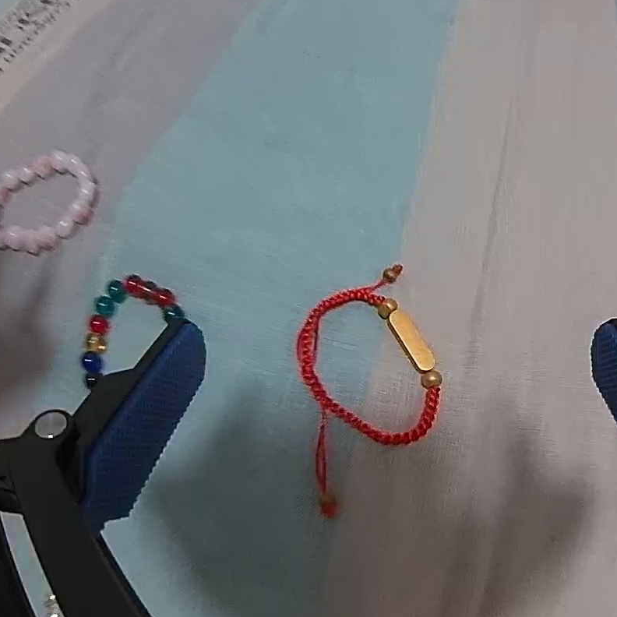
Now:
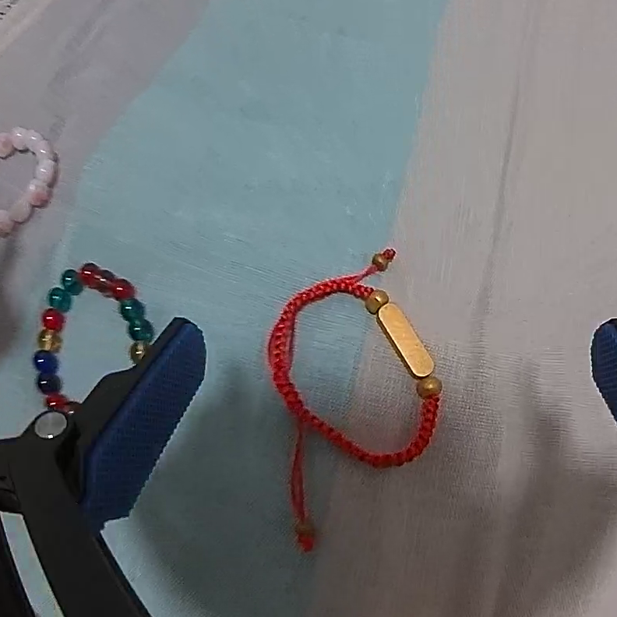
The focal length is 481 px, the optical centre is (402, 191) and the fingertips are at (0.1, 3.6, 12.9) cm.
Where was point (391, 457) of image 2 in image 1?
[400, 437]
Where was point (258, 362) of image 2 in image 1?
[287, 359]
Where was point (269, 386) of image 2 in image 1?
[297, 378]
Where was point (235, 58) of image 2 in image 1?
[257, 93]
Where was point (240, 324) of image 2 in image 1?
[269, 328]
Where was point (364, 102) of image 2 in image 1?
[373, 136]
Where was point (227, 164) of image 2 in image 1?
[254, 190]
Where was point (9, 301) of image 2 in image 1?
[55, 308]
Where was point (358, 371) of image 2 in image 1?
[372, 366]
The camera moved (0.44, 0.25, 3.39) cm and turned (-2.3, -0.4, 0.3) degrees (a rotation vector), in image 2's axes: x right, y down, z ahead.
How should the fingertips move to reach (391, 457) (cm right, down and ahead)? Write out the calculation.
Same point in image 1: (400, 437)
Lens distortion: large, but it has little effect on this depth
Corrected for the turn = (400, 437) rotated by (2.3, 0.4, -0.3) degrees = (405, 413)
Disparity in y = 413 - 457 = -44 px
Pixels from centre = 413 - 191 = 222 px
Depth = (focal length · move down - pixels from centre · move ahead) / disparity = (481 · 0.25 - 222 · 3.39) / (-44) = (120.25 - 752.58) / (-44) = -632.33 / (-44) = 14.4 cm
Right of the camera ≈ -0.4 cm
Down from the camera ≈ 9.0 cm
From the fingertips = (right, down, depth) - fingertips = (-0.4, 9.0, 14.4) - (0.1, 3.6, 12.9) = (-0.5, 5.4, 1.5) cm
Would closing now pinch that exact spot? no
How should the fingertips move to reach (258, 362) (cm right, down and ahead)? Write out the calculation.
Same point in image 1: (287, 359)
Lens distortion: too large to triangulate
Depth by eye ≈ 15.9 cm
Right of the camera ≈ -5.2 cm
Down from the camera ≈ 6.1 cm
From the fingertips = (right, down, depth) - fingertips = (-5.2, 6.1, 15.9) - (0.1, 3.6, 12.9) = (-5.3, 2.5, 3.0) cm
Would closing now pinch that exact spot? no
